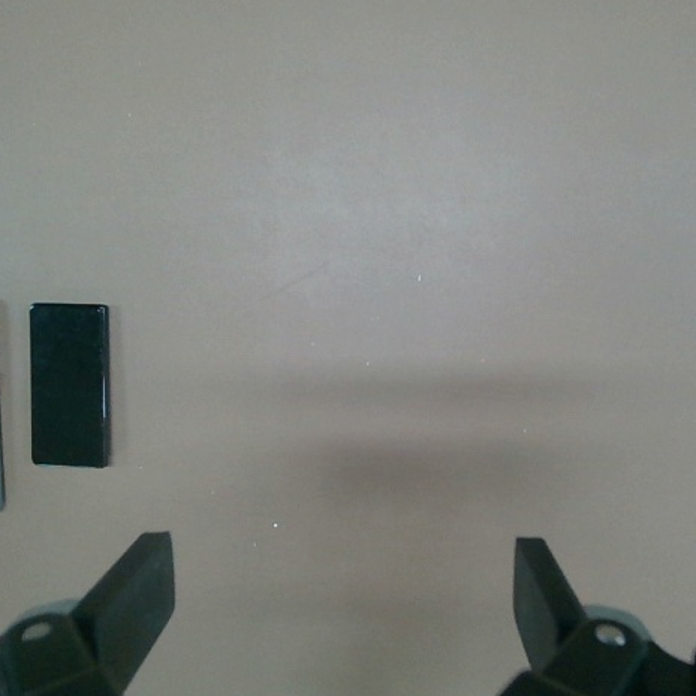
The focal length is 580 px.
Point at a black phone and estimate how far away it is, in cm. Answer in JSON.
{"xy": [71, 383], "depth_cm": 54.6}
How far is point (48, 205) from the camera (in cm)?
53.6
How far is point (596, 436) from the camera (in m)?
0.552
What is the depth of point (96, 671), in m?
0.094
